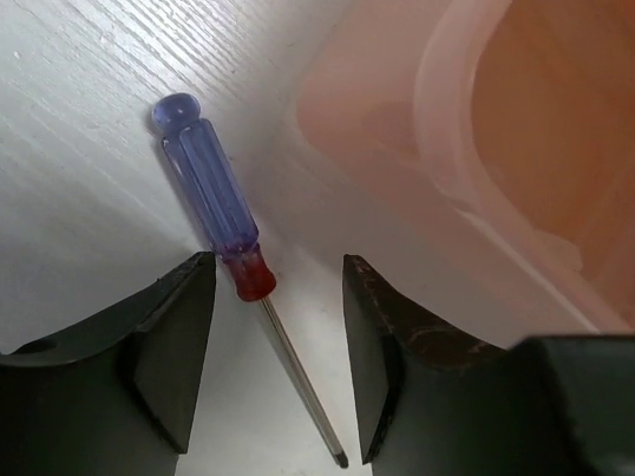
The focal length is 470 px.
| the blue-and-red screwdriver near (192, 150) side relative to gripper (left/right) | left |
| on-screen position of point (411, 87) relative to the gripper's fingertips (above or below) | above |
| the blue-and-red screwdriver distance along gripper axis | 2.3 cm |
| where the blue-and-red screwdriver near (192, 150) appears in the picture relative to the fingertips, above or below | above |
